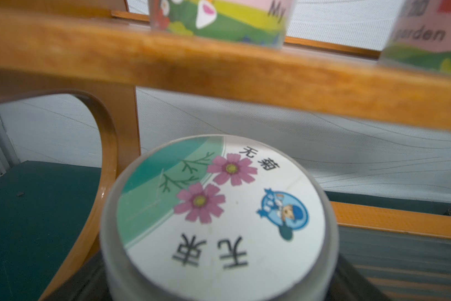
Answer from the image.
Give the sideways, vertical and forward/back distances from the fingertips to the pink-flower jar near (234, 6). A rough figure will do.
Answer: Right by 0 centimetres, then up by 9 centimetres, then back by 0 centimetres
